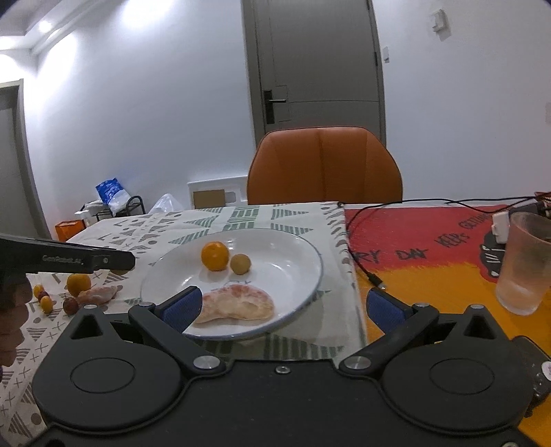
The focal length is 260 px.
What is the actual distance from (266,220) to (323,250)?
0.515 feet

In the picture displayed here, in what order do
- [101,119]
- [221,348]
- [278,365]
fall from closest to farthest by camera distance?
[278,365] < [221,348] < [101,119]

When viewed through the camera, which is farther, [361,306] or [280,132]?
[280,132]

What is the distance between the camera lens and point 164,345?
0.061 meters

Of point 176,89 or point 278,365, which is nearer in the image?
point 278,365

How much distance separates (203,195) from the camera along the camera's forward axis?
1.777 meters

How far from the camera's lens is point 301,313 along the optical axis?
9.97 inches

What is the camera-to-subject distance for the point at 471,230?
383 mm

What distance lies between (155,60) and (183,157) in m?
0.820

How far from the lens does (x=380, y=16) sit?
3.745ft

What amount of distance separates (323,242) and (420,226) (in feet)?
0.649

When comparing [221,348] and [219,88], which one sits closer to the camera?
[221,348]

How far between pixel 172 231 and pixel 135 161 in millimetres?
1685

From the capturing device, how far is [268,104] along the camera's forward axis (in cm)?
155.8

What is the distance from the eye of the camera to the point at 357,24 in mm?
1277

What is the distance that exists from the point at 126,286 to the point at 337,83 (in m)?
1.649

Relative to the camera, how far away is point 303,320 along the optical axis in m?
0.244

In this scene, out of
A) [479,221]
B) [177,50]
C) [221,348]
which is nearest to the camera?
[221,348]

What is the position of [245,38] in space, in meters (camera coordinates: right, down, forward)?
(-0.252, -1.264, 1.371)

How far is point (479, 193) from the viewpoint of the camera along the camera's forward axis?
678mm

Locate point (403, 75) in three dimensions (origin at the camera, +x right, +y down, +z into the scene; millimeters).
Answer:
(651, -816, 1099)

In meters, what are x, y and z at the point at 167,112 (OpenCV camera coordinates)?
(-0.842, -0.831, 1.604)

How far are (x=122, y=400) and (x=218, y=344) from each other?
0.668ft
